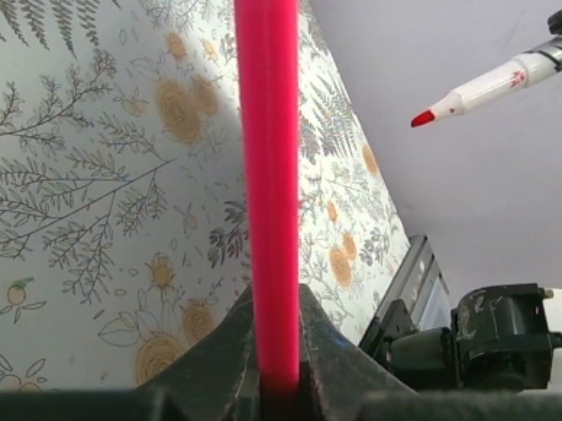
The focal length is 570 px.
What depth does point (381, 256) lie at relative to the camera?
2.049 feet

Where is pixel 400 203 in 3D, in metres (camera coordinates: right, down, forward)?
(0.165, -0.010, 0.783)

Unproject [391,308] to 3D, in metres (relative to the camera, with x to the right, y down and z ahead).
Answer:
(0.114, 0.101, 0.579)

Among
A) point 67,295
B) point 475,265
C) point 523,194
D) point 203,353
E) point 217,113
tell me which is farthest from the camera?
point 475,265

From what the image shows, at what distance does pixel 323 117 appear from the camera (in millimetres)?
607

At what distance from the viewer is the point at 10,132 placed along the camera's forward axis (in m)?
0.256

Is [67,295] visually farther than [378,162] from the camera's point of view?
No

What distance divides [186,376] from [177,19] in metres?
0.371

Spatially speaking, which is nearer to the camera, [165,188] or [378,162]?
[165,188]

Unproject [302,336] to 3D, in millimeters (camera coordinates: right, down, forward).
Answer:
(4, 23, 103)

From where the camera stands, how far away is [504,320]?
1.476 feet

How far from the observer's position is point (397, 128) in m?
0.746

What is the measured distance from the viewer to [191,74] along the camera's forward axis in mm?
406

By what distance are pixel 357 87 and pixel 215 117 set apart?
37.4 centimetres

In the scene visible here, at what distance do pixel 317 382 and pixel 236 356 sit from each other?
1.7cm

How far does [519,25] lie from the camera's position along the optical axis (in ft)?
2.157

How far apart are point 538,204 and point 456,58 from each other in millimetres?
213

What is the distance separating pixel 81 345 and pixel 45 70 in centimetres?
13.8

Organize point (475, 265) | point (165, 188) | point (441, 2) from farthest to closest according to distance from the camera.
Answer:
point (475, 265) → point (441, 2) → point (165, 188)

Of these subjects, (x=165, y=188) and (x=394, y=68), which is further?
(x=394, y=68)

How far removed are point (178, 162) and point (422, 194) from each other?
0.484 meters

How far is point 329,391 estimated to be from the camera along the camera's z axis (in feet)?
0.257

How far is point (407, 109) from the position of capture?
2.406 ft
